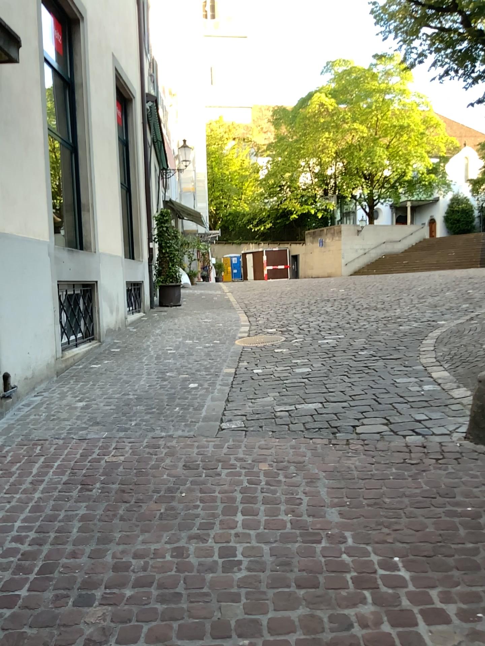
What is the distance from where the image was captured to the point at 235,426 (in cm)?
405

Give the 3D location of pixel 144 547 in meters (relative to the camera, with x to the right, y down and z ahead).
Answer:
(-0.44, 1.05, 2.42)

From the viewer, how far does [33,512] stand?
2791 mm

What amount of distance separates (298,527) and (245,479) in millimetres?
605

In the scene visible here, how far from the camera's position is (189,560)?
231cm

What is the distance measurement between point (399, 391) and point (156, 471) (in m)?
2.30

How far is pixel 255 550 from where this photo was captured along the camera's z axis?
2.36 m

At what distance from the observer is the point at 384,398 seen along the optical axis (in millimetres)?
4434

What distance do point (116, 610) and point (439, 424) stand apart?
2.74m

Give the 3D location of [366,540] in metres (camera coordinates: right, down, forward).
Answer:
(0.56, 1.01, 2.40)

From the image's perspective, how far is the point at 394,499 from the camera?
2.76 m

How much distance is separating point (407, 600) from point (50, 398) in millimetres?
3498

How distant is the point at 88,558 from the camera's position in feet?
7.75

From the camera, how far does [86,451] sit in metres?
3.56

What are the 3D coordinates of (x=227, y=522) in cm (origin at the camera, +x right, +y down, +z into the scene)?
(-7, 101, 261)

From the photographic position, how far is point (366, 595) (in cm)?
204

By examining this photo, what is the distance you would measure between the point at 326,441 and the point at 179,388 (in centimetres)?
173
